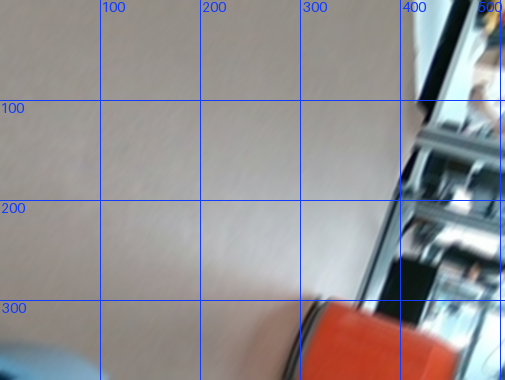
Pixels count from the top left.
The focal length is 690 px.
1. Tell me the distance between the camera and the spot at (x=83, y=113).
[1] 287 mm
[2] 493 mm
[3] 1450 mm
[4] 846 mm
1
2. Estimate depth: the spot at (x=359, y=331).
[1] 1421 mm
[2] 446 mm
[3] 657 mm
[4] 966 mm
4
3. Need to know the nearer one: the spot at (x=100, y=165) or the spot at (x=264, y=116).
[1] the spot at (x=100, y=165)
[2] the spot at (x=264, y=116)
1
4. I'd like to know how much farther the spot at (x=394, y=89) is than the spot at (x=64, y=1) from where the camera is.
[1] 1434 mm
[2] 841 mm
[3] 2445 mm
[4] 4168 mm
2
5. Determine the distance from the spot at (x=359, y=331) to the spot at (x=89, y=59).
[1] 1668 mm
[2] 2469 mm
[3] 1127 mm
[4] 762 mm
4
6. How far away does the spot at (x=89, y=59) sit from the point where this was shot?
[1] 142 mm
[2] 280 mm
2
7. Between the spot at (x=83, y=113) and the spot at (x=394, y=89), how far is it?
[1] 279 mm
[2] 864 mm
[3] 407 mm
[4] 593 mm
2
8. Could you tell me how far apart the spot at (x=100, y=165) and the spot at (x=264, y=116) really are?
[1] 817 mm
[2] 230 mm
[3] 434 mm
2
